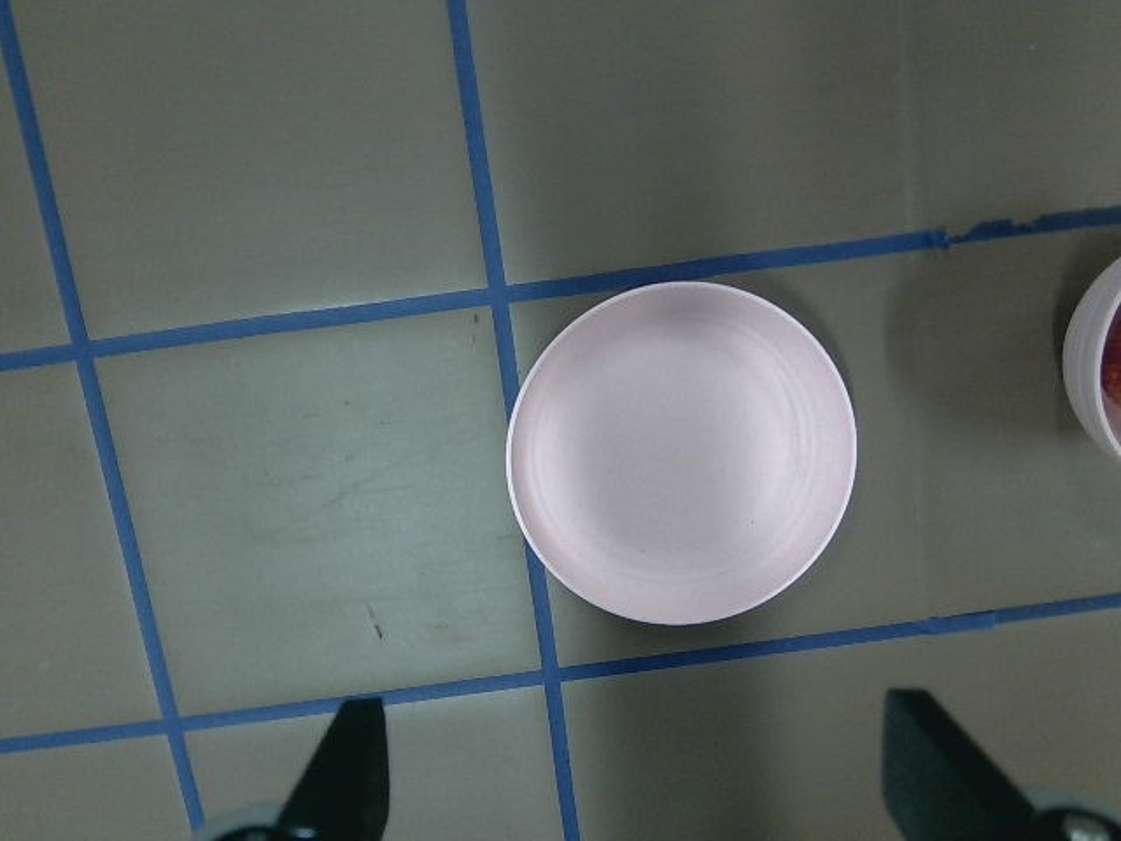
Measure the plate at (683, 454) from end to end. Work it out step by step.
True size ≈ 20.0 cm
Edges: (507, 453), (855, 453)
Size in the image = 855 - 507 = 348 px
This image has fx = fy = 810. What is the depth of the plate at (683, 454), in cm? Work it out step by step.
Depth = focal length * true size / size in the image = 810 * 20.0 / 348 = 46.6 cm
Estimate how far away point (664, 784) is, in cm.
53.2
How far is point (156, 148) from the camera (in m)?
0.445
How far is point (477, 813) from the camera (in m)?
0.533
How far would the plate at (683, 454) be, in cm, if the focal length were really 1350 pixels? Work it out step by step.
Depth = focal length * true size / size in the image = 1350 * 20.0 / 348 = 77.6 cm
